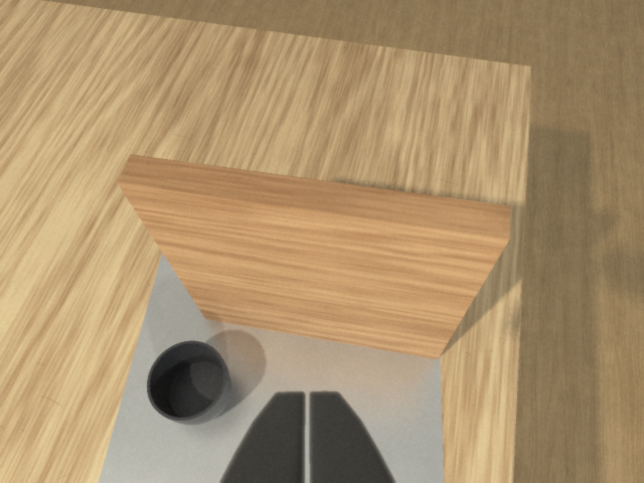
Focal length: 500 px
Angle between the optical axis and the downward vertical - 30 degrees
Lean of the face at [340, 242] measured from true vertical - 0 degrees
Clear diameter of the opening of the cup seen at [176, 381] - 5.8 cm
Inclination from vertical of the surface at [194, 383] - 90 degrees
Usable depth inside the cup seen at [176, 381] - 4.0 cm
